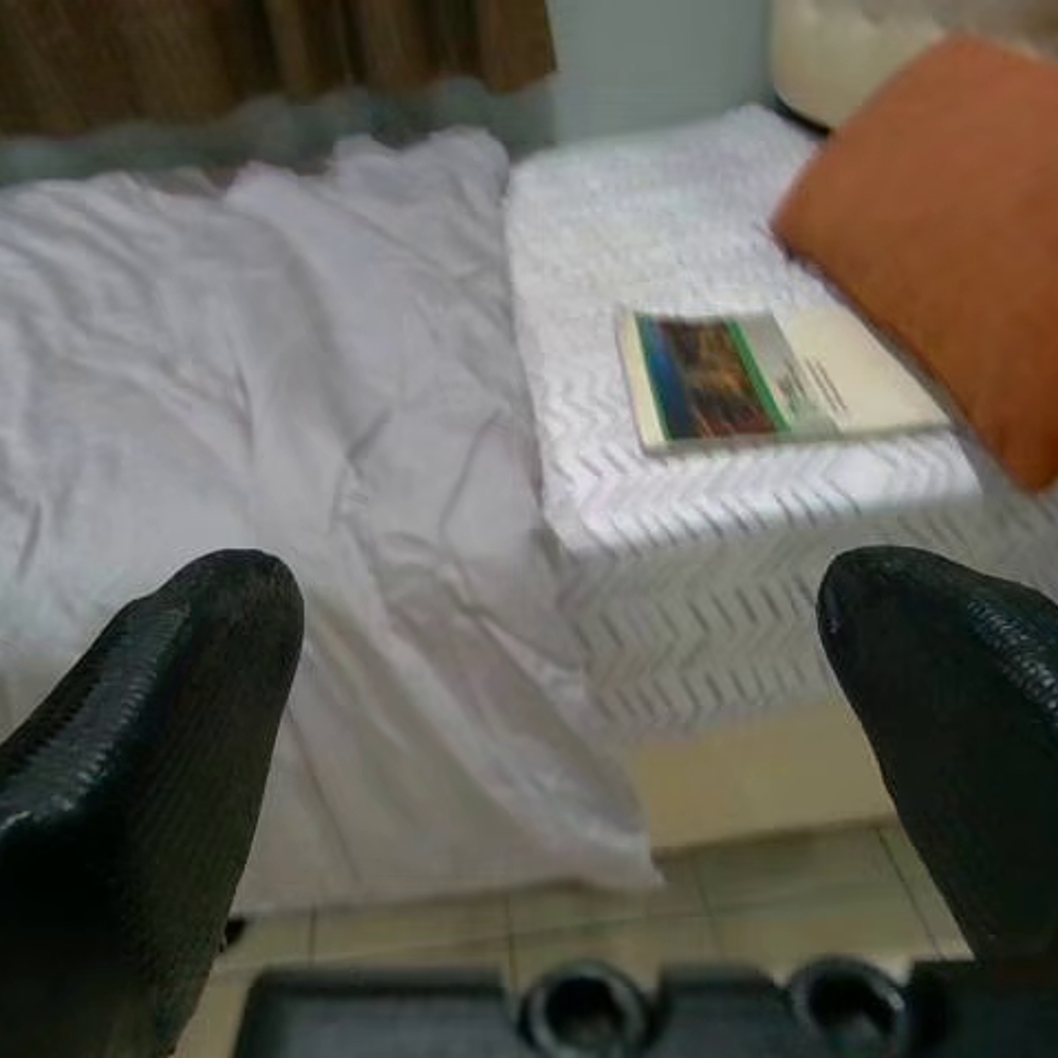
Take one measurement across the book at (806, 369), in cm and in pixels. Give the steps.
True size ~ 21.4 cm
Opposite edges: (630, 384), (902, 362)
Size in pixels = sqrt((902 - 630)**2 + (384 - 362)**2) = 273 px
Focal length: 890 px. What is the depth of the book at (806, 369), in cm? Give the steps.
Distance = focal length * true size / size in pixels = 890 * 21.4 / 273 = 69.8 cm
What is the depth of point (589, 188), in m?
1.152
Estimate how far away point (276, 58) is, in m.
1.220
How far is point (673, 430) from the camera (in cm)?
66.2
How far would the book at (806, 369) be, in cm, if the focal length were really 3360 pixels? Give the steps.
Distance = focal length * true size / size in pixels = 3360 * 21.4 / 273 = 263.4 cm
